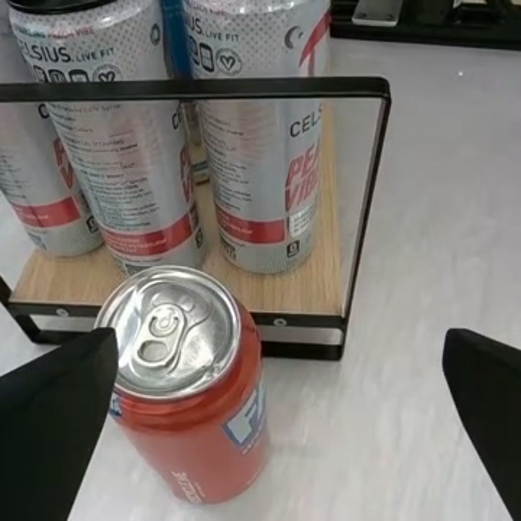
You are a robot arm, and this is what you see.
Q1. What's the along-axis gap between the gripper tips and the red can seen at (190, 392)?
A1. about 31 millimeters

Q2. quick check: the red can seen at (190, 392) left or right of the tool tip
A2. left

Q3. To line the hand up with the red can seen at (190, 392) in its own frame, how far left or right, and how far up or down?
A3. left by 24 millimeters, down by 34 millimeters

